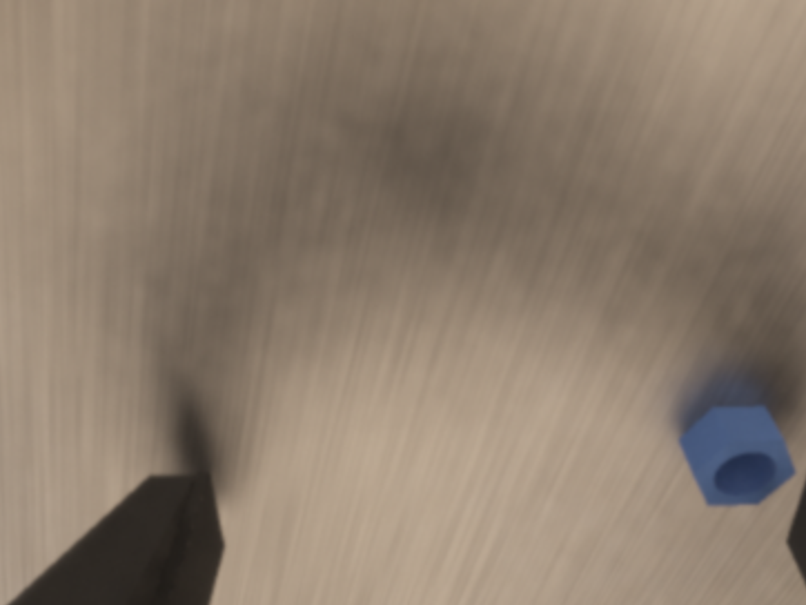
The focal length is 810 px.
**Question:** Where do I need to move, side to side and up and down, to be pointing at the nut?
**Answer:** Lining the jaws up with the nut requires a translation of 3.4 centimeters to the right and 0.1 centimeters up.

